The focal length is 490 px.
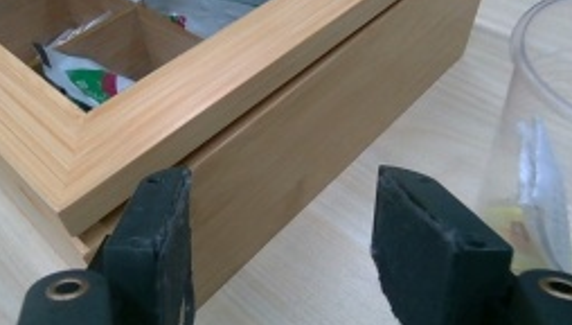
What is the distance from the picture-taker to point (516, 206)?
0.550 feet

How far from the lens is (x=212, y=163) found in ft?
0.48

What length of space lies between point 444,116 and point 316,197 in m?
0.08

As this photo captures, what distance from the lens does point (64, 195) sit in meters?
0.11

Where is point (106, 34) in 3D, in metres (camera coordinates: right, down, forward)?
(-0.071, -0.050, 0.188)

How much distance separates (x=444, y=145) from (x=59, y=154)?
0.599 ft

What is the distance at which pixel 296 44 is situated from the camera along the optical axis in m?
0.15

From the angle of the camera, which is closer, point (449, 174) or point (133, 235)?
point (133, 235)

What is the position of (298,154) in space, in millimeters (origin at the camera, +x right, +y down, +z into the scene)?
(4, -3, 190)

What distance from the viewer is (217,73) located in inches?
5.56

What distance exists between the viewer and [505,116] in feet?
0.53

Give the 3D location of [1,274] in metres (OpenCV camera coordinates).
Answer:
(-0.123, 0.048, 0.200)

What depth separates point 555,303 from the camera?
0.07 metres

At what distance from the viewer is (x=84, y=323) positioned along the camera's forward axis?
0.191 ft

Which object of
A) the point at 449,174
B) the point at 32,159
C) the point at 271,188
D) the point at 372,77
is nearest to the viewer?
the point at 32,159

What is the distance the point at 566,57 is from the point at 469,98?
10.2cm

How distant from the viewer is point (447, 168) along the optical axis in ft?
0.77

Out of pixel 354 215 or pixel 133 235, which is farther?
pixel 354 215

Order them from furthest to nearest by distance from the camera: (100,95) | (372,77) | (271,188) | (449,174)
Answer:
(449,174) → (372,77) → (271,188) → (100,95)

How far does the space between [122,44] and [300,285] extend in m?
0.12

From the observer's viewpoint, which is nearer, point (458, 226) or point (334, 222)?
point (458, 226)

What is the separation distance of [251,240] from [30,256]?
100mm
